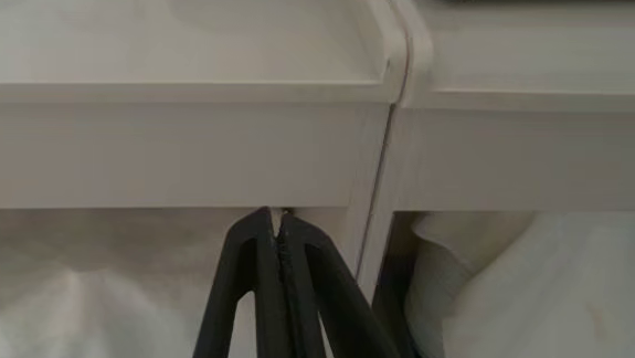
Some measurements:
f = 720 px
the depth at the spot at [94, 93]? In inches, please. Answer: 17.4
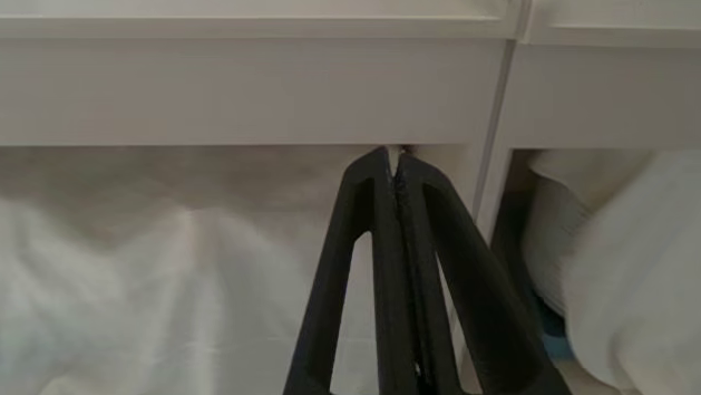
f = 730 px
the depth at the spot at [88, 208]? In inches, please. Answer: 28.3
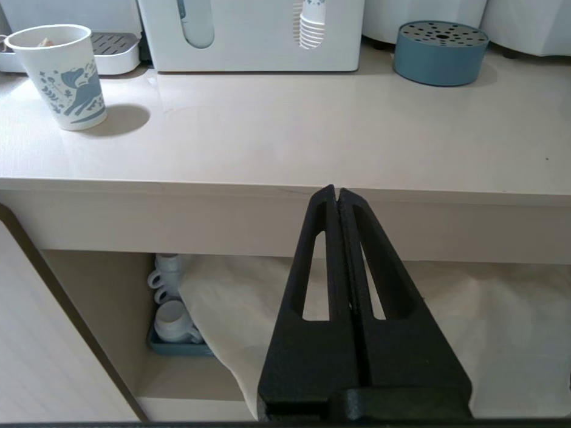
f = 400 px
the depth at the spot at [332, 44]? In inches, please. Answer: 20.0
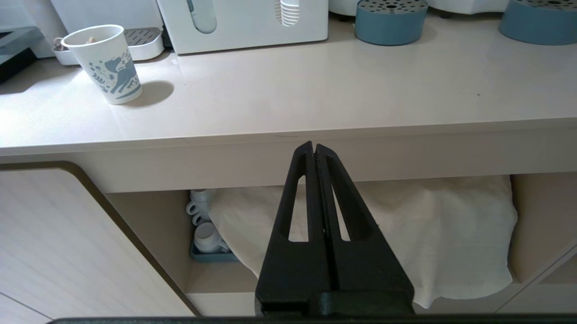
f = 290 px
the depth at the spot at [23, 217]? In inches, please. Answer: 18.0
